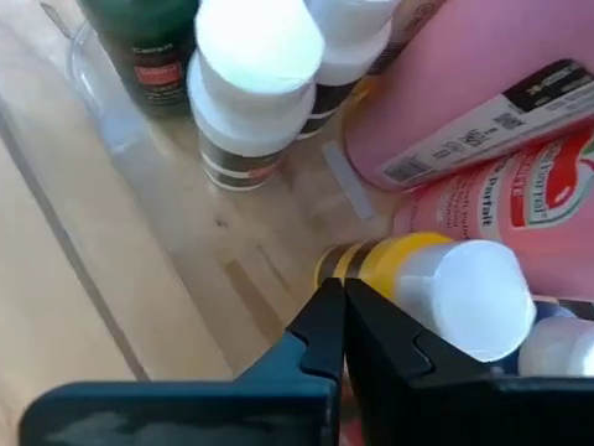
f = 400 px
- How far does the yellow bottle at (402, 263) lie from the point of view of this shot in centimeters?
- From the viewpoint of this photo, the yellow bottle at (402, 263) is 10.3 cm away.
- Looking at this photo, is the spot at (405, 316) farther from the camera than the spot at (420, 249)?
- No.
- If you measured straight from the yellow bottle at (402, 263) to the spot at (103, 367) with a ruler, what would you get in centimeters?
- Going straight from the yellow bottle at (402, 263) to the spot at (103, 367) covers 13.1 cm.
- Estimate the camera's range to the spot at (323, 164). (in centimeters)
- In this image, the depth of the spot at (323, 164) is roughly 18.9 cm.
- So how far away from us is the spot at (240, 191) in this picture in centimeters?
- The camera is separated from the spot at (240, 191) by 18.1 cm.
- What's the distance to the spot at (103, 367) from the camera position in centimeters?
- Looking through the camera, the spot at (103, 367) is about 16.4 cm away.
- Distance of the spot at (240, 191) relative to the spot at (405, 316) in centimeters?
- As the crow flies, the spot at (405, 316) to the spot at (240, 191) is 11.7 cm.
